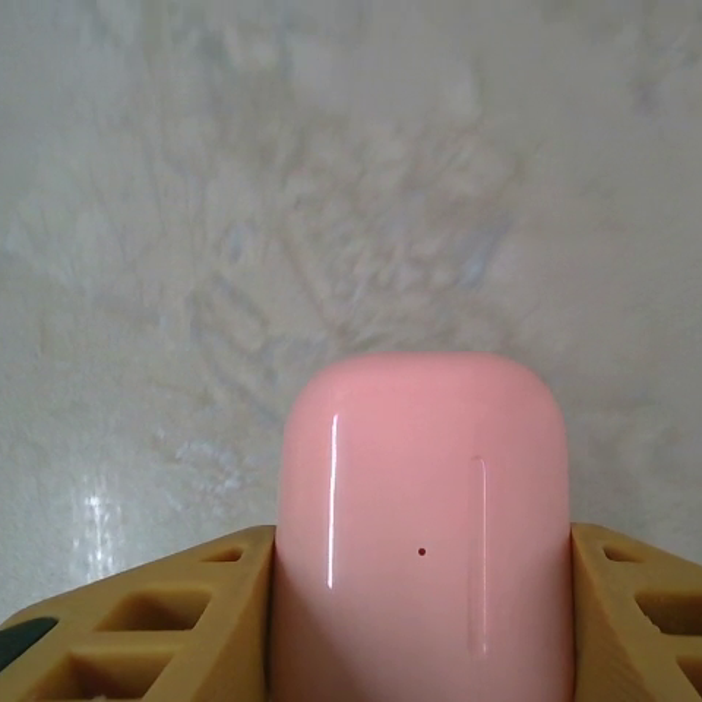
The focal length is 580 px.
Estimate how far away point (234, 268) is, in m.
0.180
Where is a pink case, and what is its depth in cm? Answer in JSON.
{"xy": [421, 585], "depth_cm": 7.8}
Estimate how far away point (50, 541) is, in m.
0.148
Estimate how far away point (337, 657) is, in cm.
7.6
